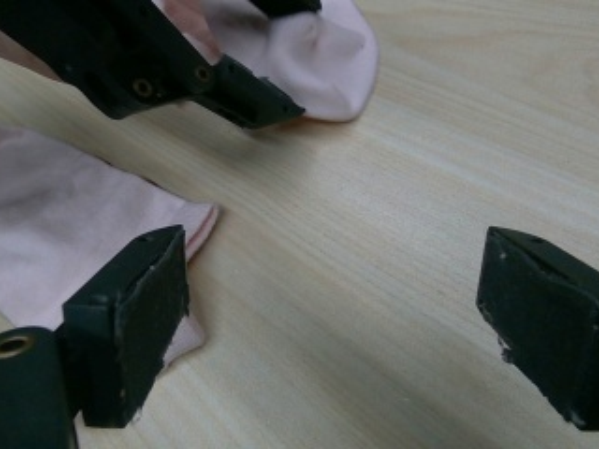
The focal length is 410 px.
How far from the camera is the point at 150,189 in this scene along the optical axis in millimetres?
175

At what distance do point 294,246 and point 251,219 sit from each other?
0.022 metres

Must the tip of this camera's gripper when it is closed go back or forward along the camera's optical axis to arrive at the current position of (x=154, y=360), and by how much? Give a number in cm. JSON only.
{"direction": "back", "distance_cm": 3.5}

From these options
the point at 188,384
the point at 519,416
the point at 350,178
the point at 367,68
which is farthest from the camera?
the point at 367,68

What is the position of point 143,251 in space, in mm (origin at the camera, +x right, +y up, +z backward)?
(-31, -5, -82)

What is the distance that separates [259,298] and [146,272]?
7.5 cm

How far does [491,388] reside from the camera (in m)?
0.115

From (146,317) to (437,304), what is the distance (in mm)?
91

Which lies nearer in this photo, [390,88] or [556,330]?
[556,330]

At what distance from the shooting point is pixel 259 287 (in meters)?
0.148

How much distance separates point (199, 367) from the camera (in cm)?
14.0

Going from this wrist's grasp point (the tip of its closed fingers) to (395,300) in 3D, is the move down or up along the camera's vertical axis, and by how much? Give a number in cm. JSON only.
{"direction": "down", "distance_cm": 1.8}

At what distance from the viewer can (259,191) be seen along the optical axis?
168 millimetres

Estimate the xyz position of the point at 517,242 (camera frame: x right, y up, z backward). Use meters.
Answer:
(0.044, -0.004, -0.082)

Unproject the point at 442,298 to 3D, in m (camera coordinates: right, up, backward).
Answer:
(0.046, -0.024, -0.130)

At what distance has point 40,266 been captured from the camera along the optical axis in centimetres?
17.2

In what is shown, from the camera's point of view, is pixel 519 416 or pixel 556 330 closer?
pixel 556 330

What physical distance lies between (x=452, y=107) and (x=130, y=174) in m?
0.140

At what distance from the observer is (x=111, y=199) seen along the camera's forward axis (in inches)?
7.00

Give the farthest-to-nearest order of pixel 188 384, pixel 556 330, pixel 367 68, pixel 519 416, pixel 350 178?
pixel 367 68, pixel 350 178, pixel 188 384, pixel 519 416, pixel 556 330

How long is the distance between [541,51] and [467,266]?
10.0 cm

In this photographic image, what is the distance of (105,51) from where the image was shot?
11.0 centimetres

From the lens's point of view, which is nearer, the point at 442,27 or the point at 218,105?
the point at 218,105

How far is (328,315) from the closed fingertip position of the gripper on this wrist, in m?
0.034

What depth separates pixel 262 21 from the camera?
171mm

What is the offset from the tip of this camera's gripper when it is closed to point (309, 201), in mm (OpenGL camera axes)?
(-4, 16, -47)
